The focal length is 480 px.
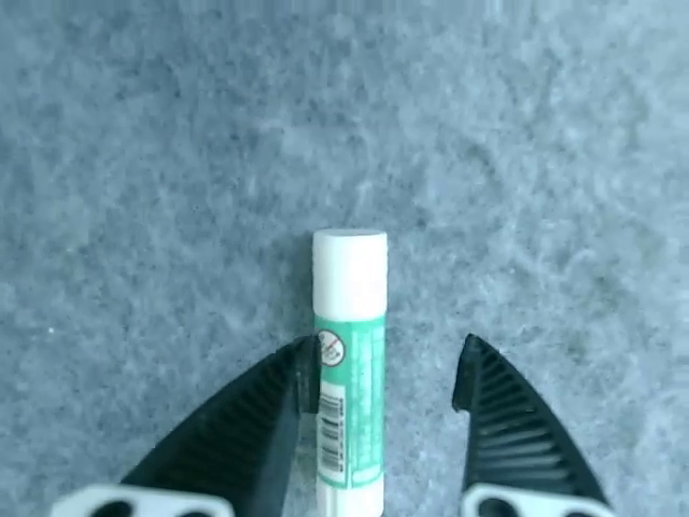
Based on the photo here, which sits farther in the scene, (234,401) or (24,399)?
(24,399)

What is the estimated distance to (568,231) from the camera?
0.460ft

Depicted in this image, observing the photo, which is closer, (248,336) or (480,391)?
(480,391)

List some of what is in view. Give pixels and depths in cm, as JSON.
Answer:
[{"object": "green-and-white glue stick", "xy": [350, 357], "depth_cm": 12.2}]

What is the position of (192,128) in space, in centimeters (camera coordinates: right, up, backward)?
(-4.4, 3.5, -13.1)

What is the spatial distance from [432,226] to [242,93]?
0.06 m

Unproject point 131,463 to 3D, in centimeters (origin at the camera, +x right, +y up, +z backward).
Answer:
(-6.8, -6.1, -14.6)

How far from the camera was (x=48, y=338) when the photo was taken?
138 millimetres

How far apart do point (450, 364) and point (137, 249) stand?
0.10m

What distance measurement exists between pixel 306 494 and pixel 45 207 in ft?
0.37

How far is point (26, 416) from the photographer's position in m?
0.14

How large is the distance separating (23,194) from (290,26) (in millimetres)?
85

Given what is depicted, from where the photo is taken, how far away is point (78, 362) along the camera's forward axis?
140mm

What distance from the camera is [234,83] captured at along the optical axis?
5.09 inches

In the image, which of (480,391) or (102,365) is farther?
(102,365)

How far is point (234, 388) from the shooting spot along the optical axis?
0.335 ft

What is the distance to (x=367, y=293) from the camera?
0.12m

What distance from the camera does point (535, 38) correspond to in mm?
131
